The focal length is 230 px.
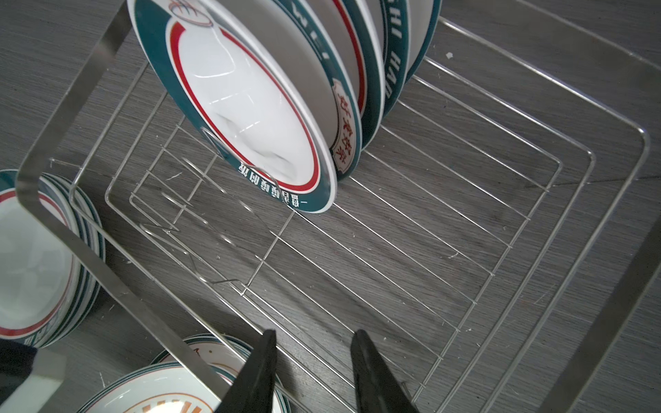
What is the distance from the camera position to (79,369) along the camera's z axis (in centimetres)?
29.3

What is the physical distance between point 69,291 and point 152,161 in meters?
0.16

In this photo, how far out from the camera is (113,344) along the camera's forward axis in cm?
29.0

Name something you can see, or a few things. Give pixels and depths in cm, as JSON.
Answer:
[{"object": "plates", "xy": [250, 107], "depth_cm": 16.8}, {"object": "prongs", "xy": [188, 209], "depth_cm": 28.6}]

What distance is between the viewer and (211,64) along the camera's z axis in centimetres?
15.5

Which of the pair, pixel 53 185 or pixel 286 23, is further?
pixel 53 185

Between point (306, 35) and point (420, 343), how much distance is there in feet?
0.91

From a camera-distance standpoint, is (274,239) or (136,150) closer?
(274,239)

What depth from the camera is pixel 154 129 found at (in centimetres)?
30.3

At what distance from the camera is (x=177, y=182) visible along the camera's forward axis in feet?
0.97

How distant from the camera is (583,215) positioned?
0.24 metres

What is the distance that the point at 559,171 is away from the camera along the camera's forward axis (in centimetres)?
24.1

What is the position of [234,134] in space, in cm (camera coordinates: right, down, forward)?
(-7.4, -6.3, 21.0)

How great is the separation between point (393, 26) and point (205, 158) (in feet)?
0.80

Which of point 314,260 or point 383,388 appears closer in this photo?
point 383,388

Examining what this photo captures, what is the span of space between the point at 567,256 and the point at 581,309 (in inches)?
1.93

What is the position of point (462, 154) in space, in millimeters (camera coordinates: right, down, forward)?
(161, -56, 255)

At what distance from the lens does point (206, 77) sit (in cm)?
16.9
